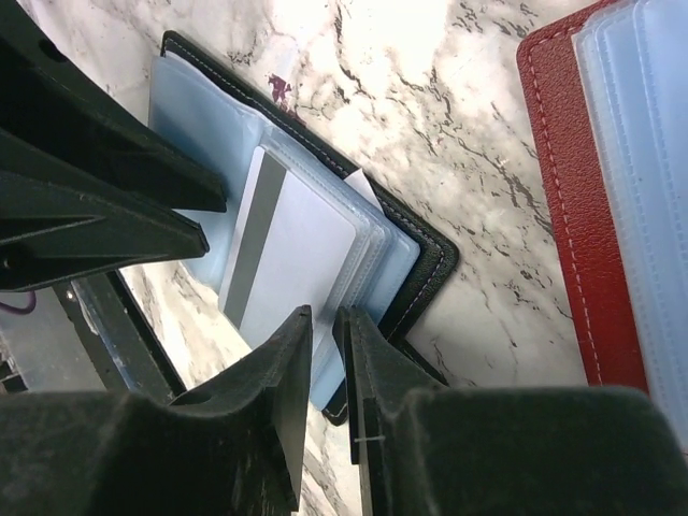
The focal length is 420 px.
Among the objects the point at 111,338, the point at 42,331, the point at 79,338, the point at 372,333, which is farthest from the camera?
the point at 42,331

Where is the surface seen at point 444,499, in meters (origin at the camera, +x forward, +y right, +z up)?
(0.028, 0.007, -0.016)

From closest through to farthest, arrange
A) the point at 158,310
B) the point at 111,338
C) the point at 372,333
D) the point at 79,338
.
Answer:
the point at 372,333 < the point at 158,310 < the point at 111,338 < the point at 79,338

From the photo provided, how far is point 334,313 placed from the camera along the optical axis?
15.2cm

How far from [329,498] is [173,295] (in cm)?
14.6

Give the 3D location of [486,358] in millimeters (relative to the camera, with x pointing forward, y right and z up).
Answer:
(132, 43, -30)

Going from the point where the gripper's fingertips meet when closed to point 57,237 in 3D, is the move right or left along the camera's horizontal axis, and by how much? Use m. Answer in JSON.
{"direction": "left", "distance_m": 0.099}

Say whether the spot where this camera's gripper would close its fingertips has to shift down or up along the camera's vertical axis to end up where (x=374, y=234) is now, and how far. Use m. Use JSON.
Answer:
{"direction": "up", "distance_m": 0.028}

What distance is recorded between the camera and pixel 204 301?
235 millimetres

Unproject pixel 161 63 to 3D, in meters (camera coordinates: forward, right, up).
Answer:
(0.184, -0.082, 0.087)

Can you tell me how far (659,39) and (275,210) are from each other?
119mm

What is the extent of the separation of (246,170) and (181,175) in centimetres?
2.9

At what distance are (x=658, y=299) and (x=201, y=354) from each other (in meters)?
0.233

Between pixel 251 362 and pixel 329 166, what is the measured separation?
0.080 m

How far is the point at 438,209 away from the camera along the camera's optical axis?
0.128 m

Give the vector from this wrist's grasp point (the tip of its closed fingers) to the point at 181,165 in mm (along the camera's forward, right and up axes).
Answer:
(24, -63, 59)

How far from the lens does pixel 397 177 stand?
0.134 m

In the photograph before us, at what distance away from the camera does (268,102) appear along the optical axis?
6.33 inches

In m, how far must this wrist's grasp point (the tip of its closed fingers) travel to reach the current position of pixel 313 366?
0.033

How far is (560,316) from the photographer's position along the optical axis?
0.373ft

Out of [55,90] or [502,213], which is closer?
[502,213]

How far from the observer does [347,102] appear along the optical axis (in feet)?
0.454

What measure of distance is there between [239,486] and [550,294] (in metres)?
0.092

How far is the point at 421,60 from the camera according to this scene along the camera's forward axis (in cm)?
11.9

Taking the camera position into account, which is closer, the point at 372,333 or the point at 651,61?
the point at 651,61

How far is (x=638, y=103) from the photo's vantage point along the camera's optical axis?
0.082 meters

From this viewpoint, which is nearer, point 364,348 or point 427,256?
point 364,348
